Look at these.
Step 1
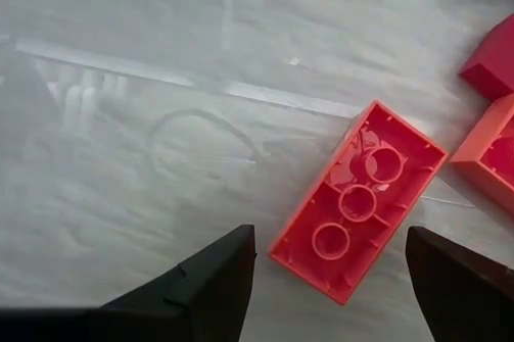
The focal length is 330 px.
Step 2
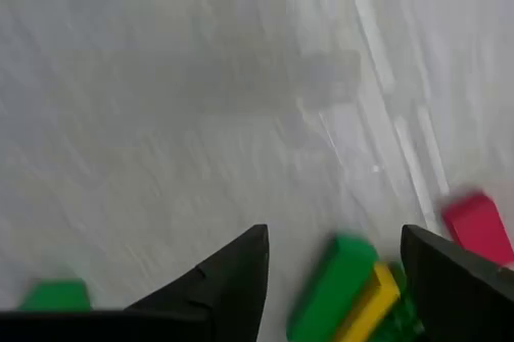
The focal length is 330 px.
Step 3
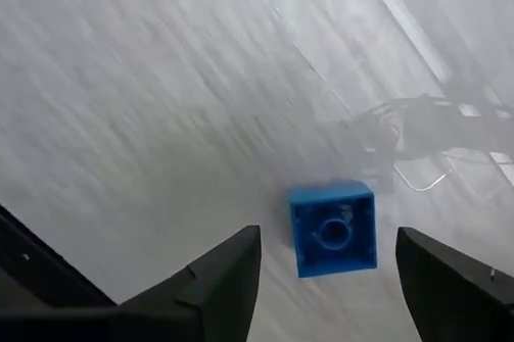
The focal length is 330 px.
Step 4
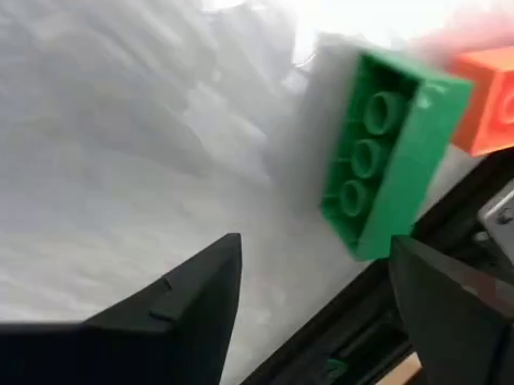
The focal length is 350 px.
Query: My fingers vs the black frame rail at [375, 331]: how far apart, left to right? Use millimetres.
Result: 37 millimetres to the right
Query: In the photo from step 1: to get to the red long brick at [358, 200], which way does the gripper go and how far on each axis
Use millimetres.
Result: 9 millimetres to the right, 9 millimetres up, 12 millimetres forward
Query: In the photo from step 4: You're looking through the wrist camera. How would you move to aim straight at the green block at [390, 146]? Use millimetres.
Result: 23 millimetres to the right, 29 millimetres up
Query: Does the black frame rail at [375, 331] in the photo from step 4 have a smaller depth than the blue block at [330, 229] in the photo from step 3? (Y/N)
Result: N
